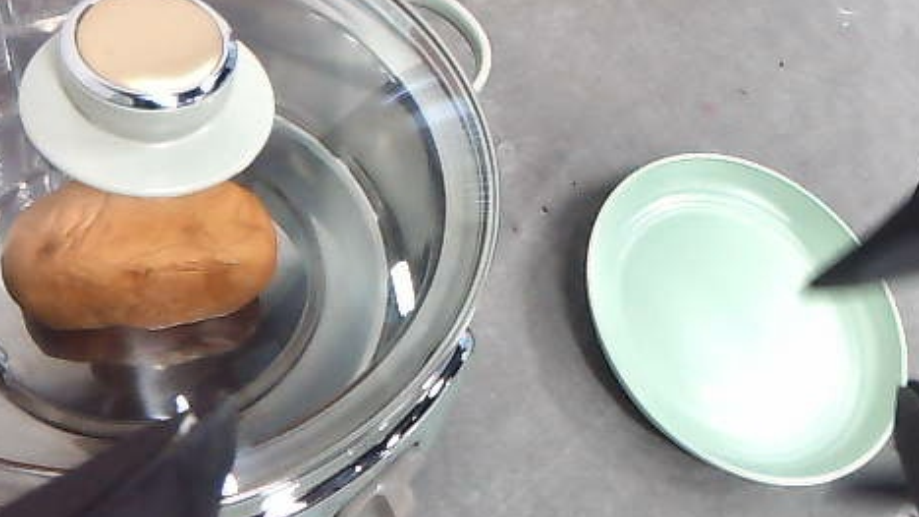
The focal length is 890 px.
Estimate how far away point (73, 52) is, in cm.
25.0
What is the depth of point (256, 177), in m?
0.42
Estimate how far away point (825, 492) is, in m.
0.49
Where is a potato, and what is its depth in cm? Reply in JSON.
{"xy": [138, 254], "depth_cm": 32.2}
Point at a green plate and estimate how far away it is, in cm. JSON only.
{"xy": [741, 315], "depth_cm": 53.0}
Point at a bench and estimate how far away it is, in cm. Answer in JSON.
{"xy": [672, 38], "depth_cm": 64.2}
